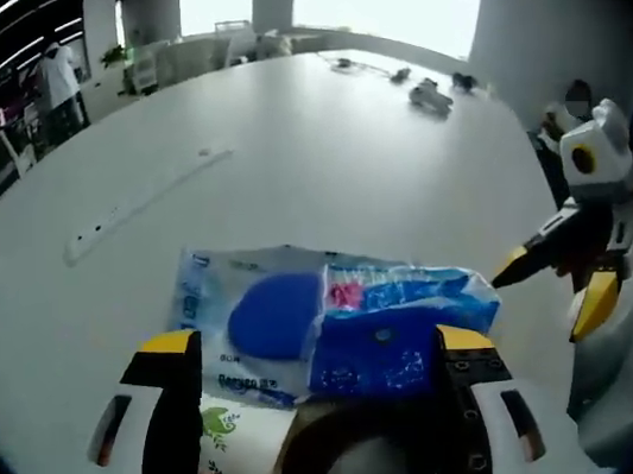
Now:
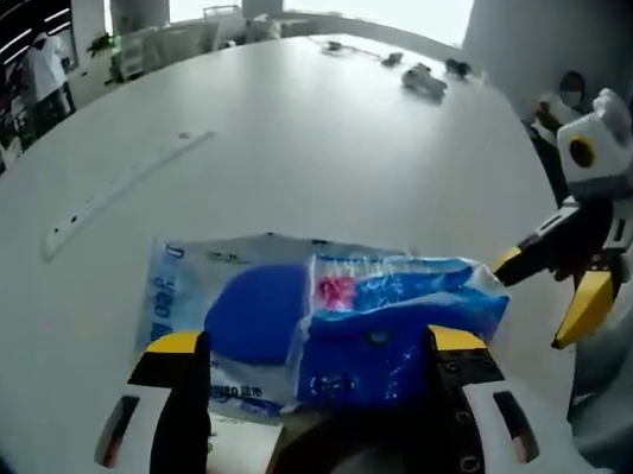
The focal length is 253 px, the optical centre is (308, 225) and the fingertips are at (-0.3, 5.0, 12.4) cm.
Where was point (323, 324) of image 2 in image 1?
[333, 322]
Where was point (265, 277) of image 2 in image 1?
[283, 284]
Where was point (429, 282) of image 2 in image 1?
[427, 288]
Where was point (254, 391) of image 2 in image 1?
[271, 383]
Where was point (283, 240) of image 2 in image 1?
[298, 251]
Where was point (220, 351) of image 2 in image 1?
[241, 348]
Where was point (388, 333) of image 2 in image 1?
[392, 331]
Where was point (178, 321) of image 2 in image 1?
[203, 321]
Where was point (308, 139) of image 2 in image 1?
[320, 157]
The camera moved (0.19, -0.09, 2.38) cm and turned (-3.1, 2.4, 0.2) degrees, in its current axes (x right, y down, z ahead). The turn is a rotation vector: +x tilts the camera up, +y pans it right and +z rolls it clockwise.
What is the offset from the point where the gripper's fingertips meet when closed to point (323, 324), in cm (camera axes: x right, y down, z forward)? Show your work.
Match in image 1: (333, 322)
Lens distortion: small
Corrected for the turn = (333, 322) rotated by (3.1, -2.4, -0.2) degrees = (322, 306)
Disparity in y = 306 - 324 = -18 px
Pixels from centre = 306 - 225 = 81 px
Depth = (focal length · move down - pixels from centre · move ahead) / disparity = (253 · (-0.09) - 81 · 2.38) / (-18) = (-22.77 - 192.78) / (-18) = -215.55 / (-18) = 12.0 cm
Right of the camera ≈ 0.7 cm
Down from the camera ≈ 5.0 cm
Offset = (right, down, depth) - fingertips = (0.7, 5.0, 12.0) - (-0.3, 5.0, 12.4) = (1.0, 0.0, -0.4) cm
Between the fingers? yes
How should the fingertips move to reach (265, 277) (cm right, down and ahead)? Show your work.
Match in image 1: (283, 284)
Lens distortion: small
Corrected for the turn = (283, 284) rotated by (3.1, -2.4, -0.2) degrees = (273, 270)
Disparity in x = 273 - 265 = 8 px, too small to triangulate
Estimated depth ≈ 17.9 cm
Right of the camera = (x - centre x) · depth / focal length = (265 - 308) · 17.9 / 253 = -3.0 cm
Down from the camera = (y - centre y) · depth / focal length = (277 - 225) · 17.9 / 253 = 3.7 cm
Offset = (right, down, depth) - fingertips = (-3.0, 3.7, 17.9) - (-0.3, 5.0, 12.4) = (-2.7, -1.3, 5.5) cm
Between the fingers? no
